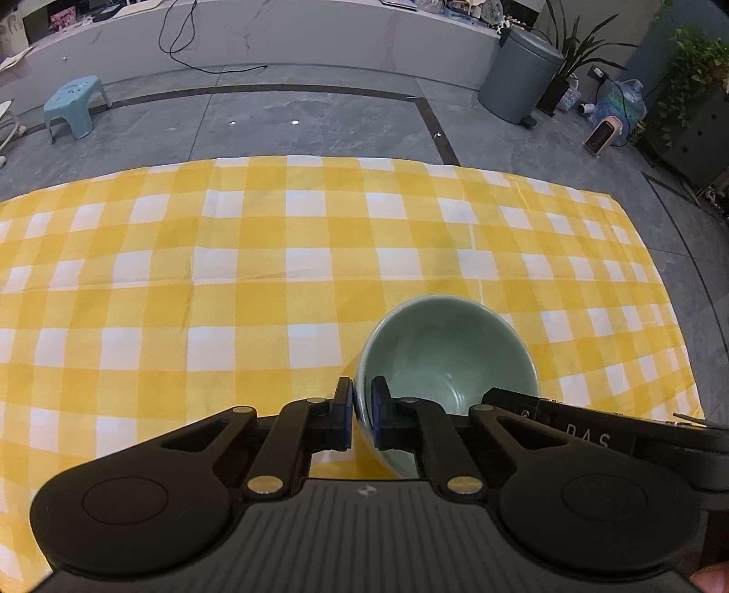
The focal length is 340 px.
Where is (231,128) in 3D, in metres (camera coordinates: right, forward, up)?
(-0.388, 0.846, 0.515)

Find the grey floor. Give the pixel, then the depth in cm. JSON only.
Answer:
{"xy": [319, 119], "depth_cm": 93.1}

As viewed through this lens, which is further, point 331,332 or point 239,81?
point 239,81

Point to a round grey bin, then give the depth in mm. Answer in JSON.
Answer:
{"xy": [520, 75], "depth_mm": 1015}

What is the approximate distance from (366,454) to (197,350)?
11.2 centimetres

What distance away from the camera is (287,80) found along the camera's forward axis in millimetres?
1021

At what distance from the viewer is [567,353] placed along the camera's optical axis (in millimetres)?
233

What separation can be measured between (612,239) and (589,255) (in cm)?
7.5

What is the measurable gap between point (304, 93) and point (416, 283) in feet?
3.488

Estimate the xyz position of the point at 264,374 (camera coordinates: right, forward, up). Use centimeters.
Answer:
(-5.6, 18.3, -3.9)

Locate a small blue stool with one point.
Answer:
(75, 105)

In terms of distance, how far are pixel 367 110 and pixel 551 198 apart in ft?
2.909

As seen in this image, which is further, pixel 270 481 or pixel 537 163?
pixel 537 163

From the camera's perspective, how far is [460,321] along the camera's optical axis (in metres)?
0.181

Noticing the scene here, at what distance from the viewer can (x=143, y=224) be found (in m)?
0.207

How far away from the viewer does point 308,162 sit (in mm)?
264

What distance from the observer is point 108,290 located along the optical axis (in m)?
0.180

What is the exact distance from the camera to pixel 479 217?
0.276 metres

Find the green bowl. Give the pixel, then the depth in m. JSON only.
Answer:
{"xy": [451, 361], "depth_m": 0.189}

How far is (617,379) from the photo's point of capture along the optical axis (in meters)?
0.234

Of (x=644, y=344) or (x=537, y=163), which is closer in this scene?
(x=644, y=344)
